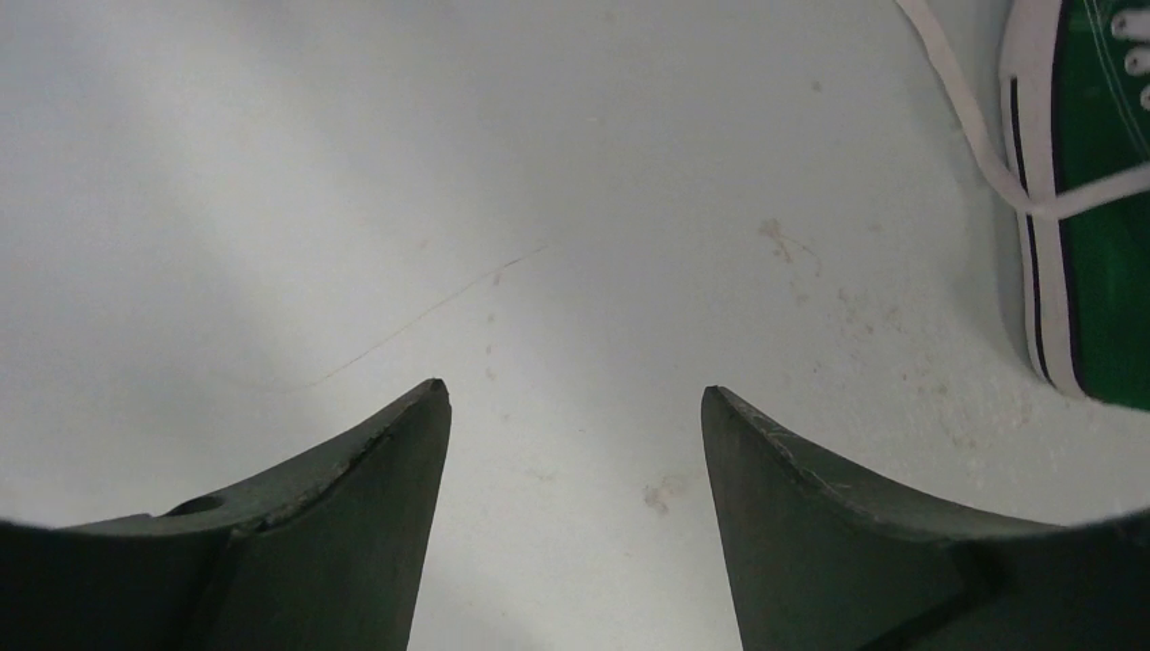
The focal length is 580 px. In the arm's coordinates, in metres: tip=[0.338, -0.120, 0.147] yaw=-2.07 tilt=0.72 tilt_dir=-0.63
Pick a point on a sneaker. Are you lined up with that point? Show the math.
Sneaker: at (1072, 183)
Going straight down, the gripper lands at: (540, 315)
Error right in the picture ~ 0.254 m
Error up in the picture ~ 0.062 m
Picture right, in the arm's axes = (cos(yaw), sin(yaw)) = (cos(-2.07), sin(-2.07)) = (-0.479, -0.878)
Picture up, in the arm's axes = (-sin(yaw), cos(yaw)) = (0.878, -0.479)
Move = error right * picture right + error up * picture up = 0.254 * (-0.479, -0.878) + 0.062 * (0.878, -0.479) = (-0.067, -0.253) m
New position = tip + move = (0.338, -0.120) + (-0.067, -0.253) = (0.271, -0.373) m
Distance to move = sqrt((-0.067)**2 + (-0.253)**2) = 0.262 m
Lined up (within 0.02 m)? 0.262 >= 0.02, so no
